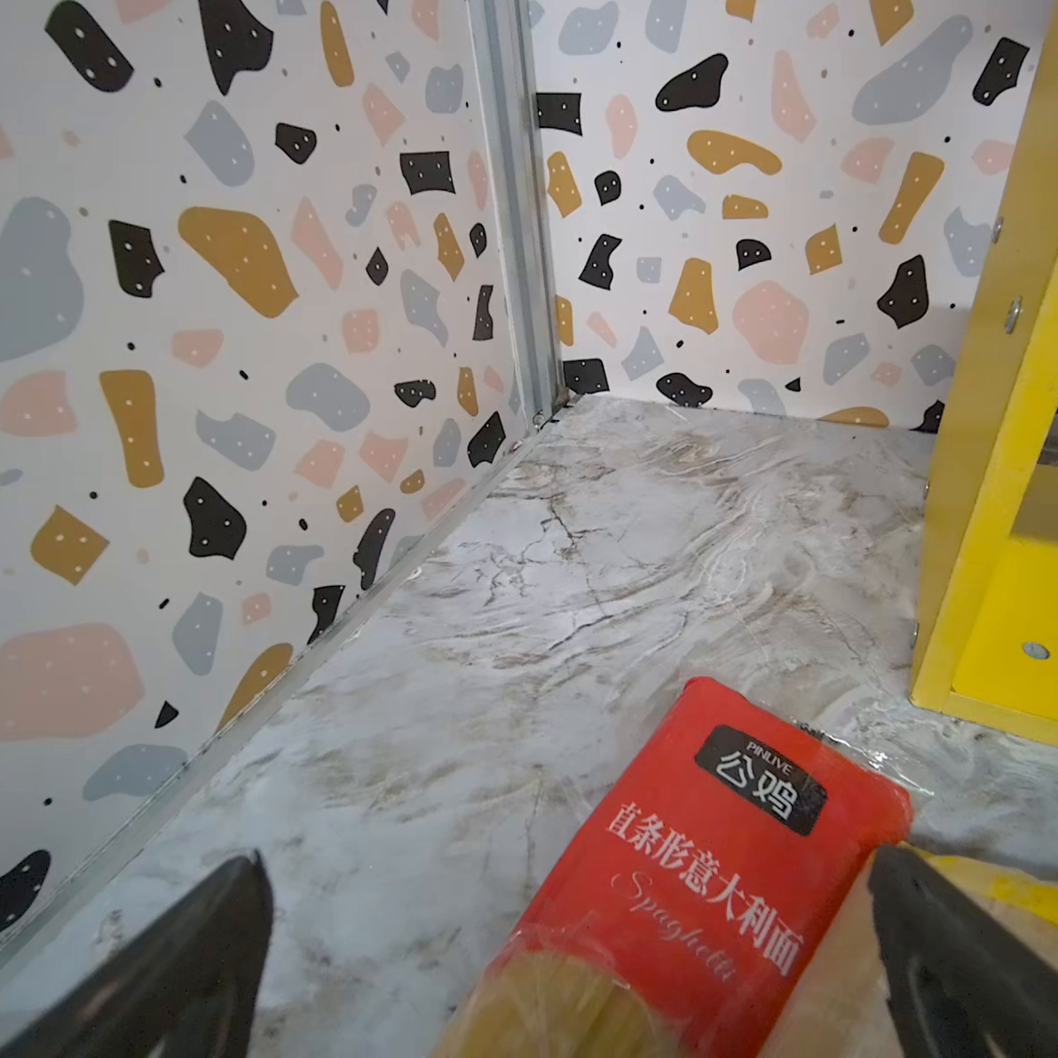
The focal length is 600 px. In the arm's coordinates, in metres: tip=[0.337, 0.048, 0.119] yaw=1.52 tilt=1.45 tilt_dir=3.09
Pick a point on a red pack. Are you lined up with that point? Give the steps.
Red pack: at (701, 878)
Spot straight below the gripper: below the image
Gap right in the image ≈ 0.034 m
Gap up in the image ≈ 0.044 m
Image right, in the arm's axes = (cos(yaw), sin(yaw)) = (cos(1.52), sin(1.52)) = (0.051, 0.999)
Image up, in the arm's axes = (-sin(yaw), cos(yaw)) = (-0.999, 0.051)
Move = gap right · image right + gap up · image up = 0.034 · (0.051, 0.999) + 0.044 · (-0.999, 0.051) = (-0.042, 0.036) m
New position = tip + move = (0.337, 0.048) + (-0.042, 0.036) = (0.295, 0.084) m
Distance to move = √((-0.042)² + 0.036²) = 0.055 m
Lined up (within 0.02 m)? 0.055 ≥ 0.02, so no
